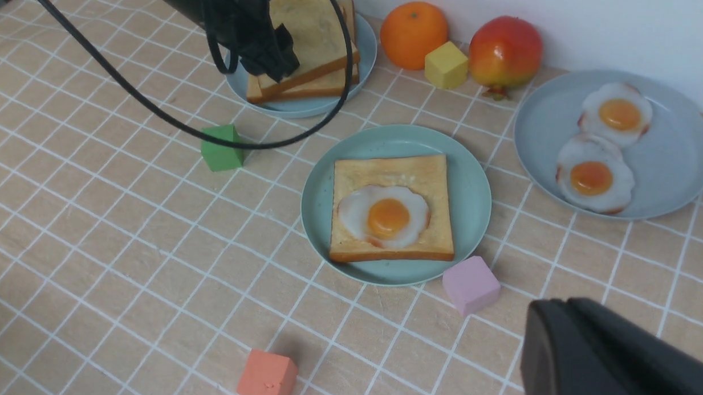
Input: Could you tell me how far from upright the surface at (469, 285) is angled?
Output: roughly 88°
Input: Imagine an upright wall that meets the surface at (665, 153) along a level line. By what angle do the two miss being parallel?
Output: roughly 88°
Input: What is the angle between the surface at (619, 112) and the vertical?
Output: roughly 84°
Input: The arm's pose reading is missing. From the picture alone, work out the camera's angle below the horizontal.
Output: roughly 56°
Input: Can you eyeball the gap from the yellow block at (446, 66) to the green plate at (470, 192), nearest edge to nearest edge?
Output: roughly 70 millimetres
